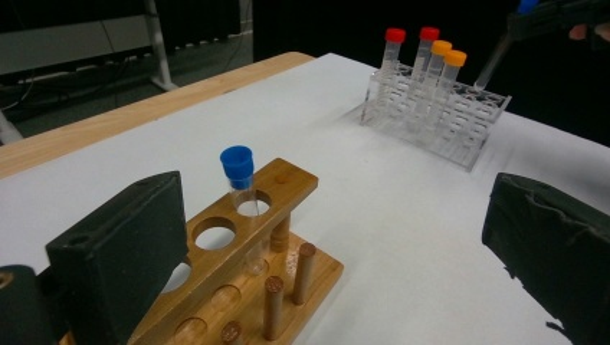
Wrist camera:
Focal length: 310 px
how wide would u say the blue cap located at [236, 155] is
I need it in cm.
1.4 cm.

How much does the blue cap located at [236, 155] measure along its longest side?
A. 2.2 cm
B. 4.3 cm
A. 2.2 cm

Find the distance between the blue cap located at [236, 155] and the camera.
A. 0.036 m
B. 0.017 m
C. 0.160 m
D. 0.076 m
C. 0.160 m

